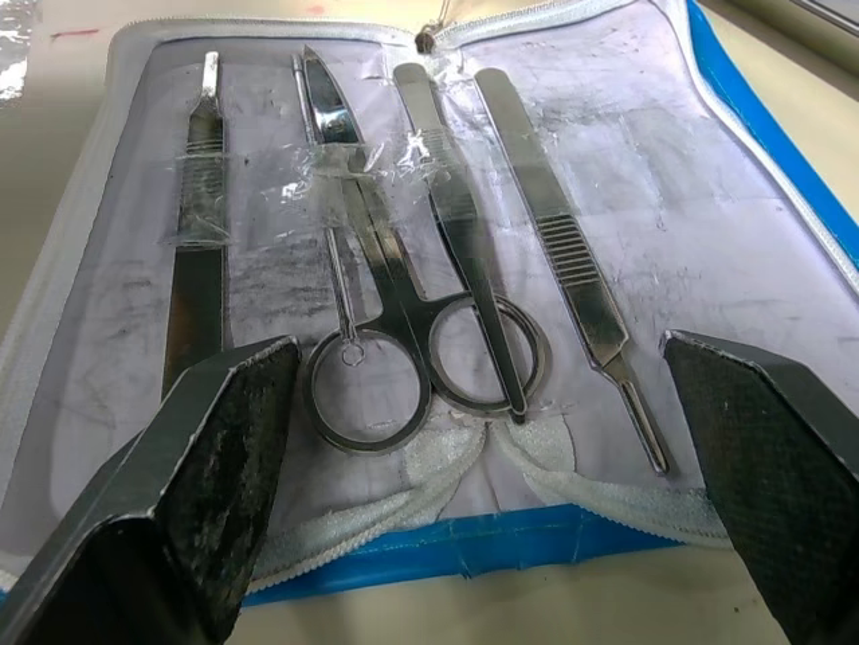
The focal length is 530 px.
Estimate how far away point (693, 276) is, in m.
0.113
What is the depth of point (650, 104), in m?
0.143
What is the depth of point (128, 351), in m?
0.098
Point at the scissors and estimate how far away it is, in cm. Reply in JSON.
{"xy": [407, 323], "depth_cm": 10.4}
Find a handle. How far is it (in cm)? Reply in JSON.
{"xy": [639, 413], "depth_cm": 9.5}
